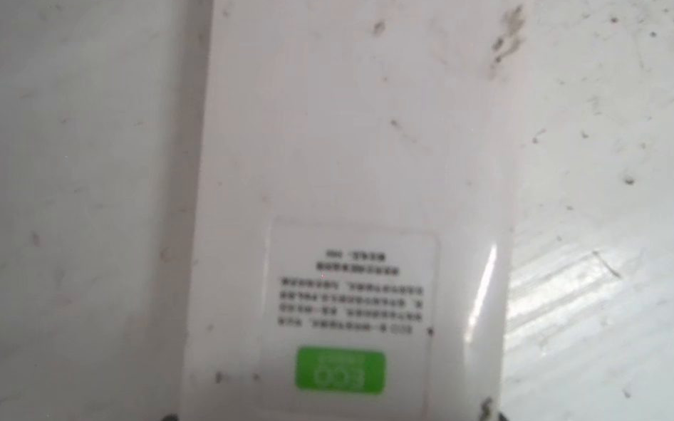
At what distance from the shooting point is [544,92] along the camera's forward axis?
9.7 cm

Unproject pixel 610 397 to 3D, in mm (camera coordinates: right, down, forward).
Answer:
(57, 36, 106)

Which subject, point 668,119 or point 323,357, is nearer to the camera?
point 323,357

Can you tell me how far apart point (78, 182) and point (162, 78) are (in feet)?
0.08

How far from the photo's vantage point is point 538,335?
4.04 inches

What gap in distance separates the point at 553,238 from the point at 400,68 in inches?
1.91

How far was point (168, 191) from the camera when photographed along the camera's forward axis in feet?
0.31

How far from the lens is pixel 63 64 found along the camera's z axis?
0.09 meters

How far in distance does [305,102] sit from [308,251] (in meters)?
0.02

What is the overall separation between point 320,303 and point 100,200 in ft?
0.16

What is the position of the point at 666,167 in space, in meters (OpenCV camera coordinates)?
(0.068, -0.009, 0.101)

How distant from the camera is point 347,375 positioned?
0.08 metres

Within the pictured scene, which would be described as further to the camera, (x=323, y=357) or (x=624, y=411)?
(x=624, y=411)

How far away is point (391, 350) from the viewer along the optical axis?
0.255ft

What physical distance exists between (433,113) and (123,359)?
2.93 inches

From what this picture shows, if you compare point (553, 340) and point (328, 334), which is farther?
point (553, 340)

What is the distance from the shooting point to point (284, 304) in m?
0.08

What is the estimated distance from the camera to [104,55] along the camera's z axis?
0.294 ft

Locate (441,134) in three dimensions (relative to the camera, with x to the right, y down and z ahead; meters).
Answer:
(0.017, -0.012, 0.079)

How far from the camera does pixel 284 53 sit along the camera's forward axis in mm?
77
